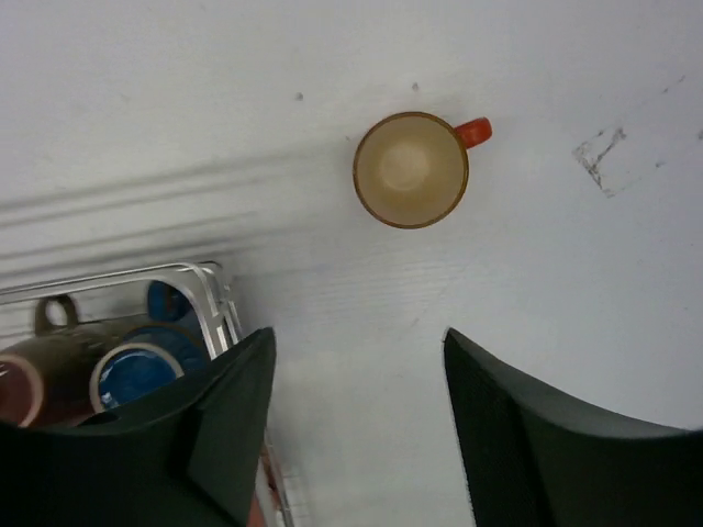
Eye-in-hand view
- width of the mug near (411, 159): 0.065 m
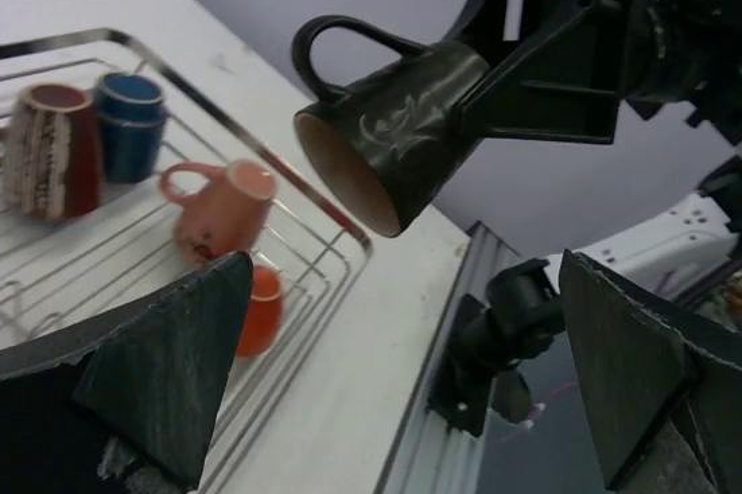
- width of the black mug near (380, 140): 0.078 m
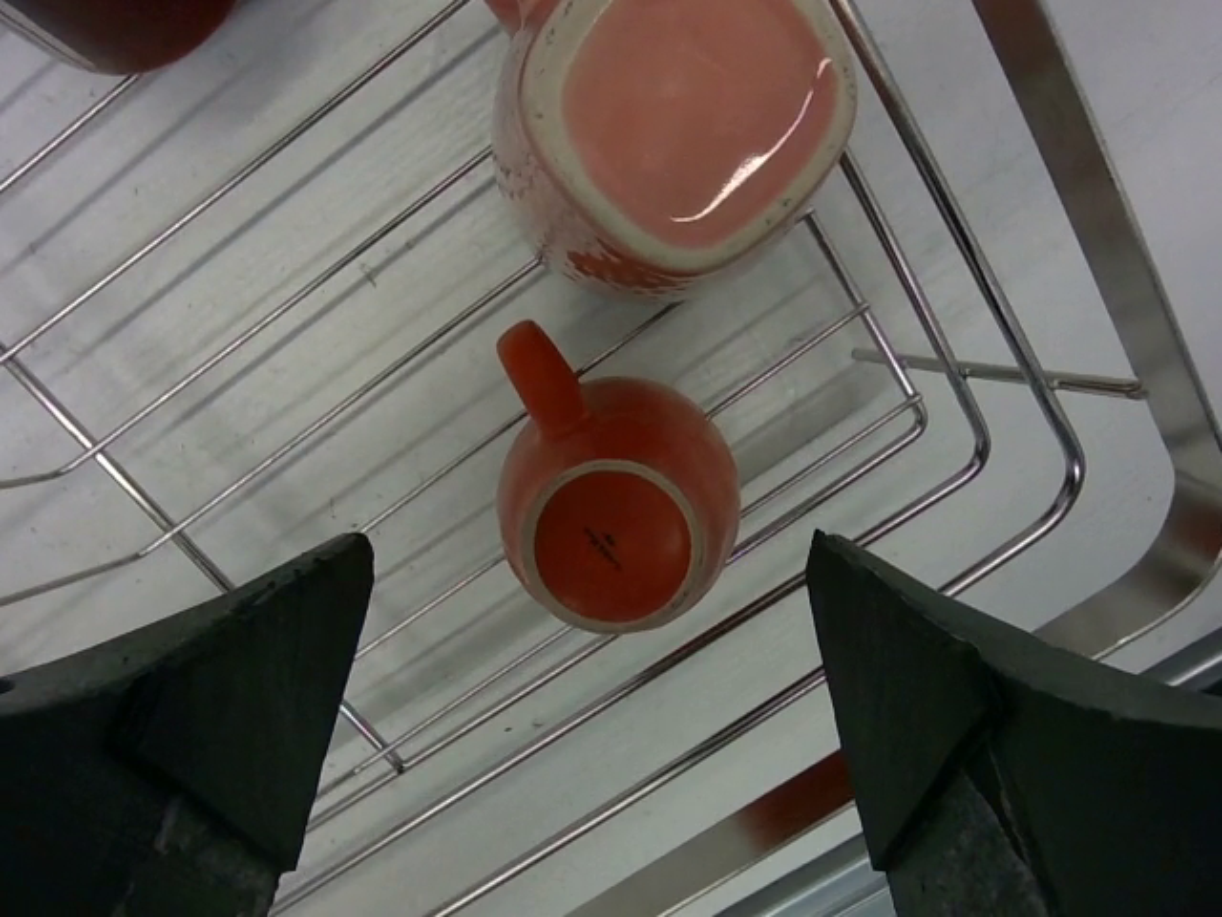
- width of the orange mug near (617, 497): 0.057 m
